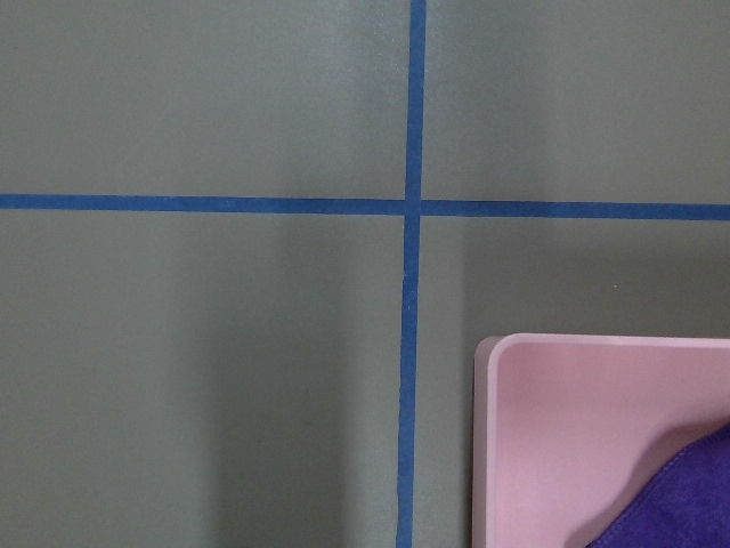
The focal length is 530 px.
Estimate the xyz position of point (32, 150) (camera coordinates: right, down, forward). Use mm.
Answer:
(-224, -82, 353)

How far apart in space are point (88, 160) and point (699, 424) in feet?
1.384

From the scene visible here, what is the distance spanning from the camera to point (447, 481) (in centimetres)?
32.9

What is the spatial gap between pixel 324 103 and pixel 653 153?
209 millimetres

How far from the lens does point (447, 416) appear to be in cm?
33.0

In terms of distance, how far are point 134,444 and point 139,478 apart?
0.022 meters

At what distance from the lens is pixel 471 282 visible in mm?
332

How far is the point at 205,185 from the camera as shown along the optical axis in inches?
13.59

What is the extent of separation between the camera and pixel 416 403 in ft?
1.088

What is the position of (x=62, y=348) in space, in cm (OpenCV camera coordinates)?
(-20.0, 5.0, 34.7)

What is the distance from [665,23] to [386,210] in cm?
21.2

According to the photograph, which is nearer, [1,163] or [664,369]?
[664,369]

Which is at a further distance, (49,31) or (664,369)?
(49,31)

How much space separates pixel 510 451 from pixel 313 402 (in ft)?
0.413

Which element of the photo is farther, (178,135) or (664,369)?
(178,135)

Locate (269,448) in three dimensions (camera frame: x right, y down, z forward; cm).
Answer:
(-6.2, 11.2, 33.6)

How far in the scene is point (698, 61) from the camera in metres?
0.329

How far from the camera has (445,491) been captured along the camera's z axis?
0.328m

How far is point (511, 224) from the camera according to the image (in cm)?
33.2

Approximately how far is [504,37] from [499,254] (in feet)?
0.456

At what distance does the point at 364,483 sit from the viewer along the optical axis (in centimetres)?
33.2
